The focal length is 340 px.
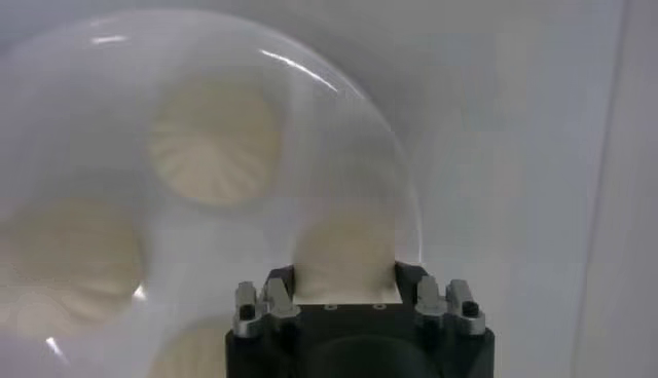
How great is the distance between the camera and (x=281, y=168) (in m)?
0.247

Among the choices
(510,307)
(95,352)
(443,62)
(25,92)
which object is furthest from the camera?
(510,307)

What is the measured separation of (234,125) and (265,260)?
0.334 feet

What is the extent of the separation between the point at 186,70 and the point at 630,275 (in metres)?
0.444

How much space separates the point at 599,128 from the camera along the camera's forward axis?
1.108 ft

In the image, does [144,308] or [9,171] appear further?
[144,308]

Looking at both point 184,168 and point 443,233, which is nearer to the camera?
point 184,168

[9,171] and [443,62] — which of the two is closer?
[9,171]

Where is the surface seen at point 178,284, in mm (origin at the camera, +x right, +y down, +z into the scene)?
(-107, 62, 235)

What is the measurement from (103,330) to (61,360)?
3.0 cm

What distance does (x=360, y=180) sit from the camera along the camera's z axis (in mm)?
254

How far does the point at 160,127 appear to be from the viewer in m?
0.219

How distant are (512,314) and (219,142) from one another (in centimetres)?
30.8

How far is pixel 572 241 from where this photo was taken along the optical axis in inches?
13.36

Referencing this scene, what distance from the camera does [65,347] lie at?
21.8 centimetres

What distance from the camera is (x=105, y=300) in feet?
0.768

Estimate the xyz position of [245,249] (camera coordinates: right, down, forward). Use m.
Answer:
(-0.063, 0.039, 0.246)

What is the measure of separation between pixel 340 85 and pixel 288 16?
0.222 feet

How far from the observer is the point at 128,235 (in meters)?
0.221

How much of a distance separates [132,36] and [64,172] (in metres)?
0.094

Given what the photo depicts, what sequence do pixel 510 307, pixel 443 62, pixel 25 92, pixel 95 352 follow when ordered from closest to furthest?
pixel 25 92, pixel 95 352, pixel 443 62, pixel 510 307

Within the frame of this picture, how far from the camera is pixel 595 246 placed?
1.128ft

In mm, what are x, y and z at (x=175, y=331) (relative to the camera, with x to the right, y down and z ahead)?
(-110, 96, 237)
